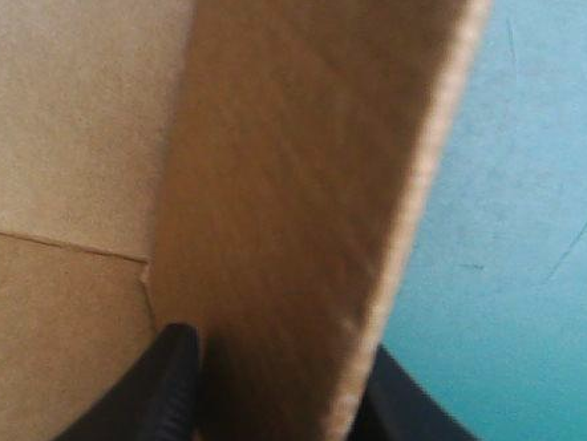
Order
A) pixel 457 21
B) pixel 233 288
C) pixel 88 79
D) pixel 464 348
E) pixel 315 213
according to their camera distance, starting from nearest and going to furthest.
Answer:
pixel 457 21
pixel 315 213
pixel 233 288
pixel 88 79
pixel 464 348

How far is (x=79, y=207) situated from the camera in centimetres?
18.1

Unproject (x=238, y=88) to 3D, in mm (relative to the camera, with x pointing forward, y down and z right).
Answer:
(123, -25, -10)

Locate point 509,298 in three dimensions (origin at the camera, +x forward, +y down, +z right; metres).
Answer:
(0.198, 0.023, 0.063)

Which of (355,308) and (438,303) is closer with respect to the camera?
(355,308)

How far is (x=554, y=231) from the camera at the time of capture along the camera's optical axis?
0.19 meters

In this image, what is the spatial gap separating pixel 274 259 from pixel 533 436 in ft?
0.47

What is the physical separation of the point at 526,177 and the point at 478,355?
0.06m

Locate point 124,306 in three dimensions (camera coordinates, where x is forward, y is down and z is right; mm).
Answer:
(175, 23, -45)

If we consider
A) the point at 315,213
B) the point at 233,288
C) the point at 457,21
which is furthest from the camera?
the point at 233,288

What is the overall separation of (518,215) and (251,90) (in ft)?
0.35

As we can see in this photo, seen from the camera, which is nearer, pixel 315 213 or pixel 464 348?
pixel 315 213

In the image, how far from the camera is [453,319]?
7.84 inches

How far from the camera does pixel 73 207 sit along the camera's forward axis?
0.595 feet

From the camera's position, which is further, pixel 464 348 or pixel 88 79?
pixel 464 348

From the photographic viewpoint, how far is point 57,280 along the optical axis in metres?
0.17

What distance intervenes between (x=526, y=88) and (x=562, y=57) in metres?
0.01

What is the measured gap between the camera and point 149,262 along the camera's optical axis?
18.5 centimetres

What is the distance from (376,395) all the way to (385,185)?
33 mm

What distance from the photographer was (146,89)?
175mm

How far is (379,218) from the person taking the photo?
0.260 ft

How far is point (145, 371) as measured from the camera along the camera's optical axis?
9.8cm

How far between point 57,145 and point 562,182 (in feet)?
0.46
